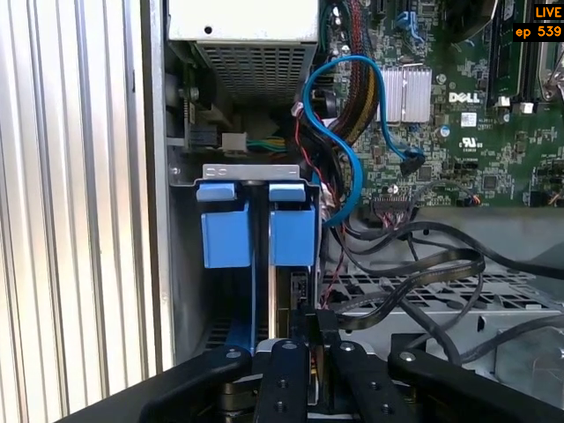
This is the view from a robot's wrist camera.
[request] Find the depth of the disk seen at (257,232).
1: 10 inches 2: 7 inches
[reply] 2
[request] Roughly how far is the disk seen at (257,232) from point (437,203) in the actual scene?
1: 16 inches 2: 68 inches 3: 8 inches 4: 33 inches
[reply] 3
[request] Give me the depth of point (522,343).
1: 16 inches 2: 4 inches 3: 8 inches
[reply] 3
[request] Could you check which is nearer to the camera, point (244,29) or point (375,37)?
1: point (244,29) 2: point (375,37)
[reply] 1
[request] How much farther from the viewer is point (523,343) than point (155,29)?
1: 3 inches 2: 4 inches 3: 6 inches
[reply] 1
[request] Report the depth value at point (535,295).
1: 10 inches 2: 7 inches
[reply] 1
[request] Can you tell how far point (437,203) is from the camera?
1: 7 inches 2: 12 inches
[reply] 2
